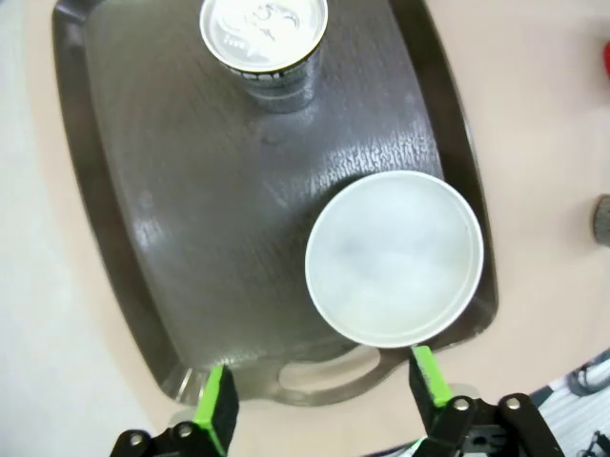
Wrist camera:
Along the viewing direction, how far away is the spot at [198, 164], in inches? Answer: Around 9.4 in.
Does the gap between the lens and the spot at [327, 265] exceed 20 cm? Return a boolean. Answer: True
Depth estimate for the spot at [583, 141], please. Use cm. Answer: Around 26.5 cm.
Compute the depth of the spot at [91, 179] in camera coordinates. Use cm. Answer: Around 23.5 cm.
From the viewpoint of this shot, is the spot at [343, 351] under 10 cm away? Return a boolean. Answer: False
